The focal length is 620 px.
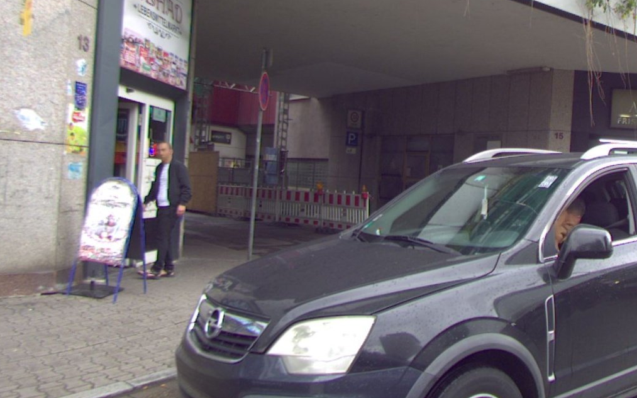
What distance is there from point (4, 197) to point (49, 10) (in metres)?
1.88

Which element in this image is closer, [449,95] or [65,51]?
[65,51]

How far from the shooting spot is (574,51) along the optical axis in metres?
13.5

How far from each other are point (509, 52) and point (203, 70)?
10674mm

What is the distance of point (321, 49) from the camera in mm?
16166

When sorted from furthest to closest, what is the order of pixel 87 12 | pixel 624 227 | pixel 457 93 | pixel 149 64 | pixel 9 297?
pixel 457 93, pixel 149 64, pixel 87 12, pixel 9 297, pixel 624 227

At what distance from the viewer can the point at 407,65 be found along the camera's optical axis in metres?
17.1

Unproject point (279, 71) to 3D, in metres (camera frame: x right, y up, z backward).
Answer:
(-1.13, 3.86, -19.96)

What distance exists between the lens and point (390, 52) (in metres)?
15.7

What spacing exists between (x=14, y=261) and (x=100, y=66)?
221cm

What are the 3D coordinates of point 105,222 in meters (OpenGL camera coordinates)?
(-2.17, -0.23, -7.01)

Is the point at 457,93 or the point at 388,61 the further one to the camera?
the point at 457,93

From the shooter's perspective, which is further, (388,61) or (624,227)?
(388,61)

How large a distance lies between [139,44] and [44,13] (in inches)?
50.7

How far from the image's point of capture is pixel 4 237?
6.85 meters

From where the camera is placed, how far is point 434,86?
1890cm

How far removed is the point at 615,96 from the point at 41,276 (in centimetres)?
1324

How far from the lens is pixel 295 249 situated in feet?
11.9

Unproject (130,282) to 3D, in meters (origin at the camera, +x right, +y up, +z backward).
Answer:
(-2.11, -0.93, -7.73)

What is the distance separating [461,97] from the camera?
17872 millimetres

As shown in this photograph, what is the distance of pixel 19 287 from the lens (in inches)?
272

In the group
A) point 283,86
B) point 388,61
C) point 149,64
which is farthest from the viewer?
point 283,86

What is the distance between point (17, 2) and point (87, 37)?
2.43 feet
